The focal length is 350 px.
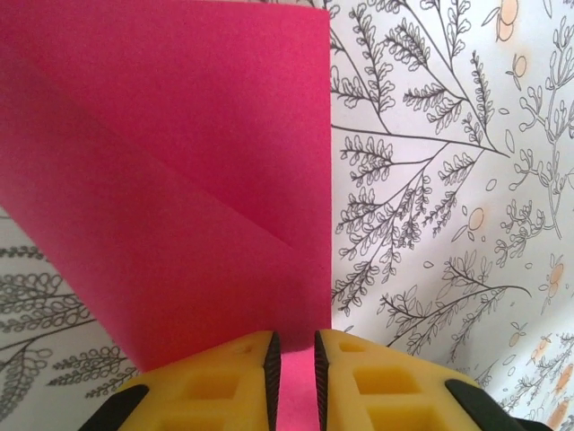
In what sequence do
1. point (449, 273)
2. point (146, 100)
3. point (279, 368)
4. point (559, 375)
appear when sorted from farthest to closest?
1. point (559, 375)
2. point (449, 273)
3. point (279, 368)
4. point (146, 100)

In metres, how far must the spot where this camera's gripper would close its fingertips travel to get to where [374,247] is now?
0.036

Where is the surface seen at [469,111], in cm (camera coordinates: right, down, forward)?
(5.8, -3.4, 11.2)

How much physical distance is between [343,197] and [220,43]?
4.9 centimetres

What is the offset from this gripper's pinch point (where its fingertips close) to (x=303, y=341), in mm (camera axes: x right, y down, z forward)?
(2, 1, 4)

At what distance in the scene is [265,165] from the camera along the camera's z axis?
0.078 m

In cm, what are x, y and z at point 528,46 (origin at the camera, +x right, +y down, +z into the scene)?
(8.3, -5.9, 12.0)

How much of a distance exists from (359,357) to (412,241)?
53 millimetres

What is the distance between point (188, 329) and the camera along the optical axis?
7.9cm

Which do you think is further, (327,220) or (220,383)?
(327,220)

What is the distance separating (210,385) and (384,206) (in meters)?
0.066

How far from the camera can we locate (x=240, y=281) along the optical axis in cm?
8.2

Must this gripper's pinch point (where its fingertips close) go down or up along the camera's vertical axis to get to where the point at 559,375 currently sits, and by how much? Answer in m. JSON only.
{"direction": "down", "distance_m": 0.072}

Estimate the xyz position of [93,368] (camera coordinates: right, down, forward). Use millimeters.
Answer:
(-41, 32, 72)

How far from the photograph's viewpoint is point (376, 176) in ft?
0.323

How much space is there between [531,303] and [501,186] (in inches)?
3.25

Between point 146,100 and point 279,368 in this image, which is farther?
point 279,368

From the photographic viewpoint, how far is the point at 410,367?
68mm

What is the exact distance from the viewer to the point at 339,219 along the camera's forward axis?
0.314ft

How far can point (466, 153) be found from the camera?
11.7cm

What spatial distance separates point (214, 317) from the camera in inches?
3.19

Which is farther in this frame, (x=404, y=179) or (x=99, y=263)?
(x=404, y=179)

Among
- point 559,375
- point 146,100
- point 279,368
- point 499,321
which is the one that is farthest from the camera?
point 559,375

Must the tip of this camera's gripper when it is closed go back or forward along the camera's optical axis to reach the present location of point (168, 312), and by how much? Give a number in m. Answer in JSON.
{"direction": "back", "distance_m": 0.018}

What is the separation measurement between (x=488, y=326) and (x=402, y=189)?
0.098 meters

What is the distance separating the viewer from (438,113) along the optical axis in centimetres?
10.5

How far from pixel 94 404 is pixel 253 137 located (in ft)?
0.217
